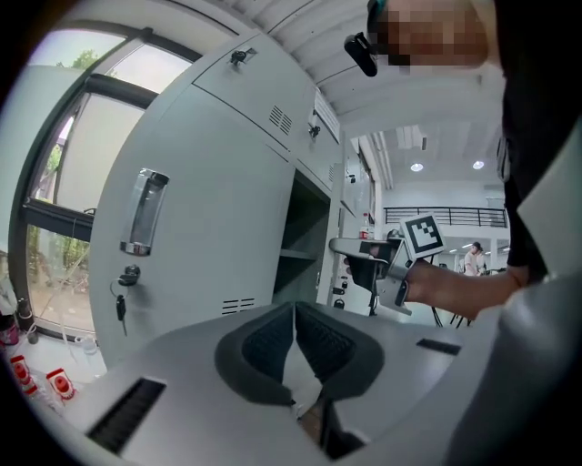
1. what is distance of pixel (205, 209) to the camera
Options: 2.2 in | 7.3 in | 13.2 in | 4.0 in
7.3 in
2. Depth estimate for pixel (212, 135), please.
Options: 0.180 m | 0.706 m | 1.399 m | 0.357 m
0.180 m
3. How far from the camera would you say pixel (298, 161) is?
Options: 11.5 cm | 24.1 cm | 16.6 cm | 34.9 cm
34.9 cm
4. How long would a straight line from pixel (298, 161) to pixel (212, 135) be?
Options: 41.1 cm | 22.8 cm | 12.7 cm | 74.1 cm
22.8 cm
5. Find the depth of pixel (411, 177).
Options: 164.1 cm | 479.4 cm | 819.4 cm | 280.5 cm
479.4 cm
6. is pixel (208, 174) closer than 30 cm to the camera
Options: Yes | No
Yes
